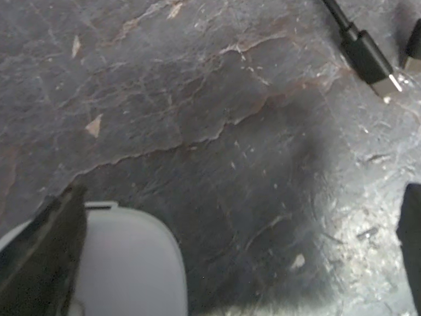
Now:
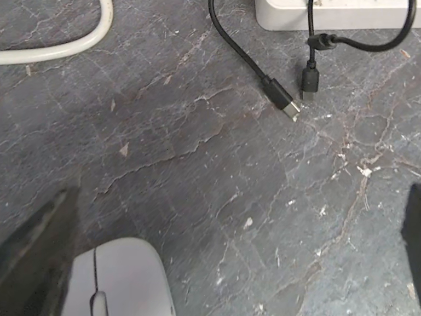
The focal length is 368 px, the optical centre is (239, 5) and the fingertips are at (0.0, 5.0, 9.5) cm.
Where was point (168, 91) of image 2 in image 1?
[175, 30]
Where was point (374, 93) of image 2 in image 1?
out of view
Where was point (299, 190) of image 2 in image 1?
[383, 217]
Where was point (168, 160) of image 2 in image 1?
[171, 150]
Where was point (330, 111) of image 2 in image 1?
out of view
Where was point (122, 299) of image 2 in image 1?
out of view
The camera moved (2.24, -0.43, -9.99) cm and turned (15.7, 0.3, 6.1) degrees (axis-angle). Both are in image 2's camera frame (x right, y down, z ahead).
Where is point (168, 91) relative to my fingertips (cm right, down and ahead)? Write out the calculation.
In image 1: (175, 30)
Lens distortion: small, but non-square pixels can throw off triangulation
Depth: about 21.4 cm
Right of the camera: about -4.1 cm
Down from the camera: about 4.6 cm
From the fingertips = (right, down, depth) - fingertips = (-4.1, 4.6, 21.4) - (0.0, 5.0, 9.5) = (-4.1, -0.4, 11.9) cm
Is that point where the fingertips would close? no
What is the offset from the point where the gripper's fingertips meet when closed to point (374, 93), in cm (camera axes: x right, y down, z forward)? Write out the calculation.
In image 1: out of view, so can't triangulate
Depth: about 22.5 cm
Right of the camera: about 8.3 cm
Down from the camera: about 5.0 cm
From the fingertips = (right, down, depth) - fingertips = (8.3, 5.0, 22.5) - (0.0, 5.0, 9.5) = (8.3, 0.0, 13.0) cm
Is that point where the fingertips would close? no
